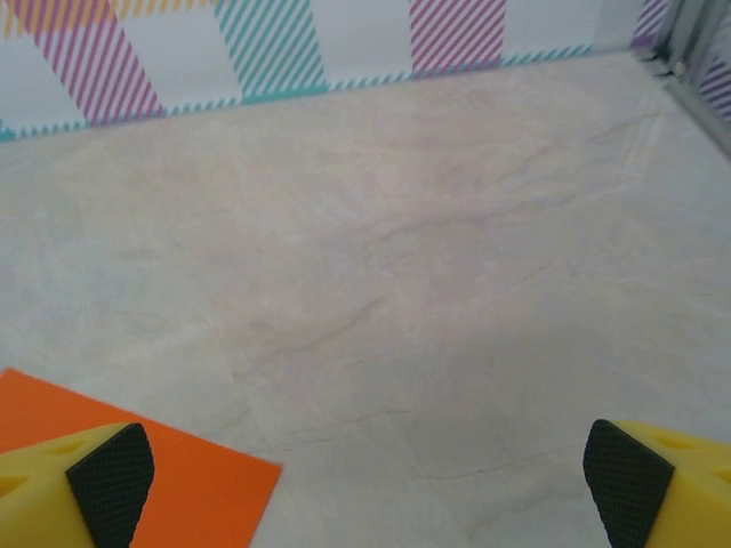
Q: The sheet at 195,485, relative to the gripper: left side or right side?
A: left
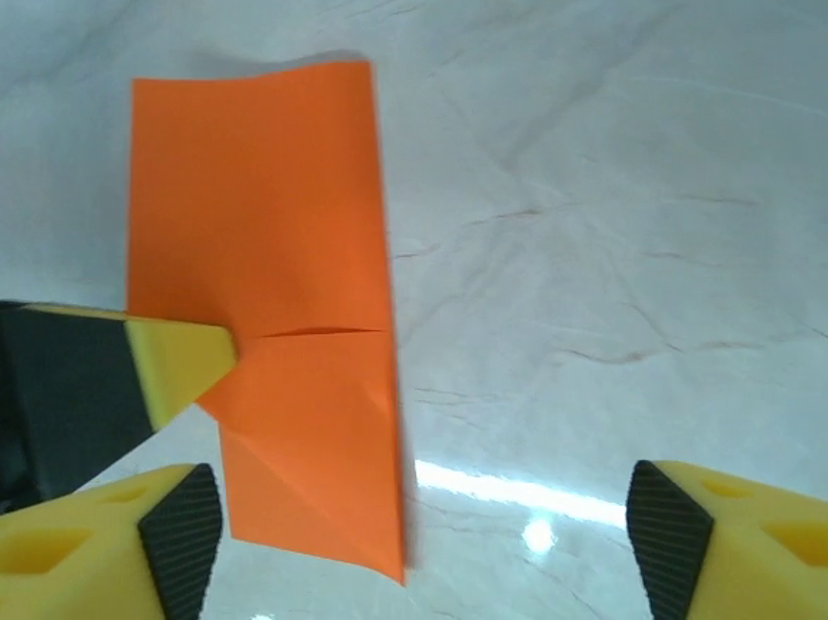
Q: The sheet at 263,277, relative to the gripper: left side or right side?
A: left
